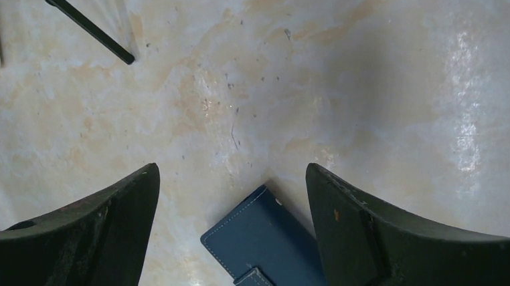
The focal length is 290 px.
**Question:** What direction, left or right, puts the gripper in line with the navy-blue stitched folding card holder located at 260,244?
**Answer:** Right

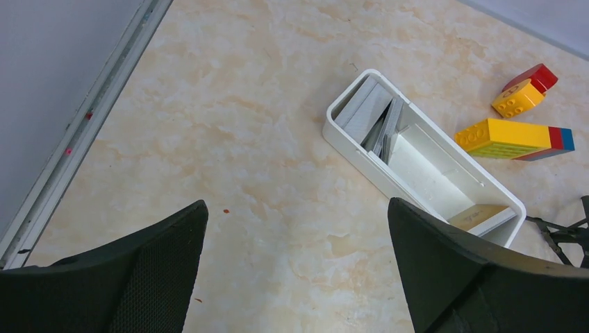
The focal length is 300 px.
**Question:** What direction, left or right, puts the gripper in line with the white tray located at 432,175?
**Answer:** Right

